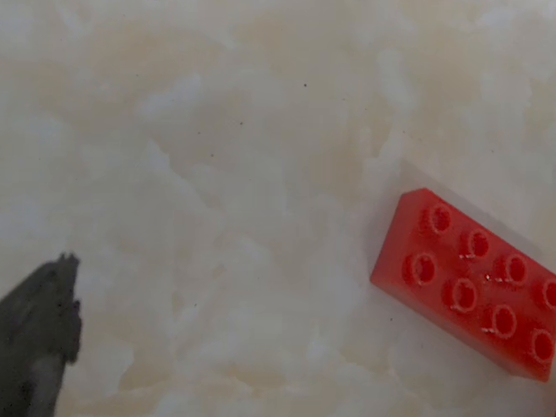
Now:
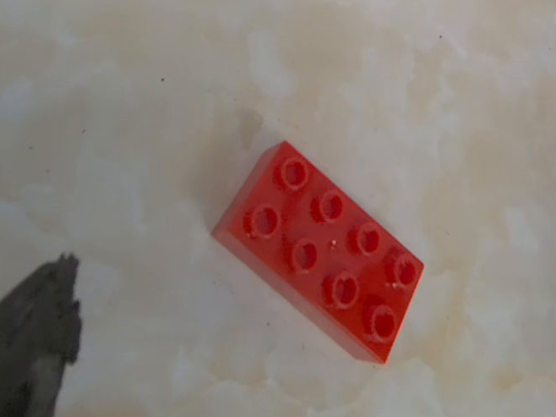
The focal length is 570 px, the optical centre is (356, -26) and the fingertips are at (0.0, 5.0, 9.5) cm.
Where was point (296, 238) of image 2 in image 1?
[413, 247]
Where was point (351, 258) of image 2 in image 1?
[465, 264]
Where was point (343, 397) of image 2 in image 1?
[458, 399]
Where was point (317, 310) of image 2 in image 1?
[441, 316]
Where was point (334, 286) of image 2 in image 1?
[453, 292]
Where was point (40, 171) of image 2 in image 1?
[206, 153]
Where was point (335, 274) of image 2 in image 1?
[452, 280]
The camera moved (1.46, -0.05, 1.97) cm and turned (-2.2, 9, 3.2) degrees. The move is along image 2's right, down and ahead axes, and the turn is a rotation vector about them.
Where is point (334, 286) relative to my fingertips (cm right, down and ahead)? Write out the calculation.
Match in image 1: (453, 292)
Lens distortion: small
With the camera's turn undone = (453, 292) rotated by (2.2, -9, -3.2) degrees = (378, 256)
Shift in x = 378 - 334 = 44 px
Pixels from centre = 378 - 356 = 22 px
Depth = (focal length * move right - pixels from centre * move ahead) / shift = (570 * 1.46 - 22 * 1.97) / 44 = (832.2 - 43.34) / 44 = 788.86 / 44 = 17.9 cm
Right of the camera: about -0.7 cm
Down from the camera: about 9.2 cm
Offset = (right, down, depth) - fingertips = (-0.7, 9.2, 17.9) - (0.0, 5.0, 9.5) = (-0.7, 4.2, 8.4) cm
Between the fingers? no
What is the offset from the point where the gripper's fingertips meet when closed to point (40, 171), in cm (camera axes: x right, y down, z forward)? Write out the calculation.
Match in image 1: (206, 153)
Lens distortion: small
With the camera's turn undone = (206, 153) rotated by (2.2, -9, -3.2) degrees = (118, 149)
Shift in x = 118 - 40 = 78 px
Pixels from centre = 118 - 356 = -238 px
Depth = (focal length * move right - pixels from centre * move ahead) / shift = (570 * 1.46 - (-238) * 1.97) / 78 = (832.2 - (-468.86)) / 78 = 1301.06 / 78 = 16.7 cm
Right of the camera: about -9.3 cm
Down from the camera: about 5.4 cm
Offset = (right, down, depth) - fingertips = (-9.3, 5.4, 16.7) - (0.0, 5.0, 9.5) = (-9.3, 0.4, 7.2) cm
Between the fingers? no
